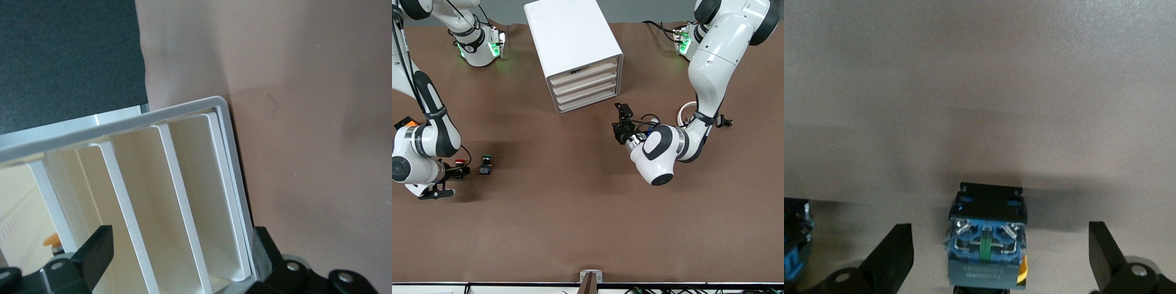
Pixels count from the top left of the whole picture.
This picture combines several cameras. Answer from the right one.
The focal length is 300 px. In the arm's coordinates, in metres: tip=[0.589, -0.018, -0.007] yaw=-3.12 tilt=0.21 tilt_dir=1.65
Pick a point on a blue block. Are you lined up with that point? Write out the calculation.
Blue block: at (786, 241)
Going straight down, the gripper lands at: (1000, 227)
Gap right in the picture ≈ -0.100 m
Gap up in the picture ≈ 0.010 m (measured in the arm's xy plane; from this camera angle, the point appears below the landing spot)
Picture right, in the arm's axes = (cos(yaw), sin(yaw)) = (cos(-3.12), sin(-3.12)) = (-1.000, -0.022)
Picture up, in the arm's axes = (-sin(yaw), cos(yaw)) = (0.022, -1.000)
Move = gap right · picture right + gap up · picture up = -0.100 · (-1.000, -0.022) + 0.010 · (0.022, -1.000) = (0.100, -0.008) m
New position = tip + move = (0.589, -0.018) + (0.100, -0.008) = (0.689, -0.026) m
Length of the move = √(0.100² + (-0.008)²) = 0.100 m
Lined up (within 0.02 m)? 0.100 ≥ 0.02, so no
